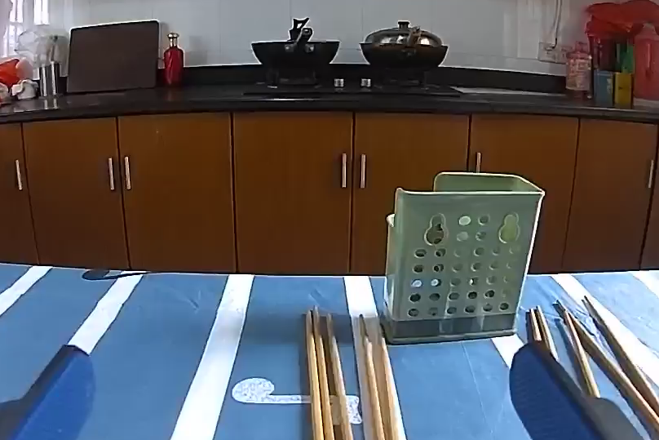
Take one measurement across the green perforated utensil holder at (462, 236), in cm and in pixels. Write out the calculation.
Real size: about 15.9 cm
Opposite edges: (459, 338), (467, 172)
Size in pixels = sqrt((467 - 459)^2 + (338 - 172)^2) = 166 px
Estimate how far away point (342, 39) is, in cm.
203.5
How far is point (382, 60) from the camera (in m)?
1.736
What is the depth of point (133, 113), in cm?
154.8
